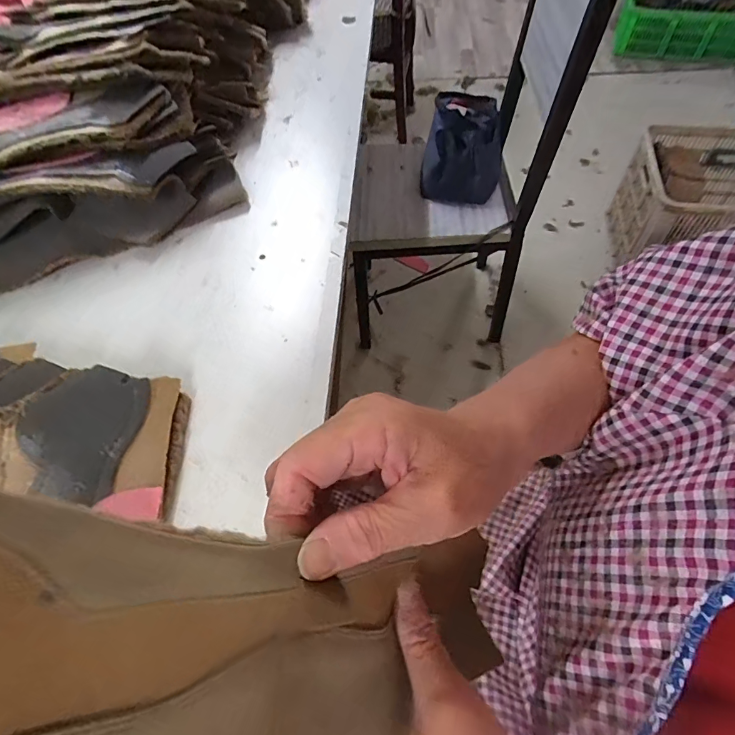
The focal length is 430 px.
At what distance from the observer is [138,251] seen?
538 millimetres

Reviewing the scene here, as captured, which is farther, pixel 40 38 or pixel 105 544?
pixel 40 38

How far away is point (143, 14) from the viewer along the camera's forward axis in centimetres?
62.8

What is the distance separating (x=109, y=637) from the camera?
136 mm

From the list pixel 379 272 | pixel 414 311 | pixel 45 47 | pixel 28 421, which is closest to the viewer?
pixel 28 421

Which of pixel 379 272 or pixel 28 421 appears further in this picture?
pixel 379 272

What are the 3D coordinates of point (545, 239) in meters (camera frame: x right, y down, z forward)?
(0.614, -0.442, 1.489)

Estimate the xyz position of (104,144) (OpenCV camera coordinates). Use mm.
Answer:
(-322, -272, 529)

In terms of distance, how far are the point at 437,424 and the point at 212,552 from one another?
0.10 meters

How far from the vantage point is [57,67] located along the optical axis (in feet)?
1.89

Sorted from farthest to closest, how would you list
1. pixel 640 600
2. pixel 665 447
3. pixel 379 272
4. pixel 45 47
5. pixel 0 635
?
1. pixel 379 272
2. pixel 45 47
3. pixel 665 447
4. pixel 640 600
5. pixel 0 635

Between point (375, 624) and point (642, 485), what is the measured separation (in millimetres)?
170

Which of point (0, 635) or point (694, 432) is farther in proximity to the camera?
point (694, 432)

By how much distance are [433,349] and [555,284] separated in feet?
1.53

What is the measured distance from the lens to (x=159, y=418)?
1.285ft

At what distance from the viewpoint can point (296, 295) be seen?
49.5cm

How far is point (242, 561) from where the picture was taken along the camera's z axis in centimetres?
15.6

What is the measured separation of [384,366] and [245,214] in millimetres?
728

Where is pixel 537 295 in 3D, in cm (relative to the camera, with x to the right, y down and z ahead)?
(53.0, -22.6, 135.3)

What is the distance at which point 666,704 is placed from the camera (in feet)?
0.62

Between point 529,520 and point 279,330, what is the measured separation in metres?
0.32

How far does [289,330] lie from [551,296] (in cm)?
113.3

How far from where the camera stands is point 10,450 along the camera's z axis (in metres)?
0.34
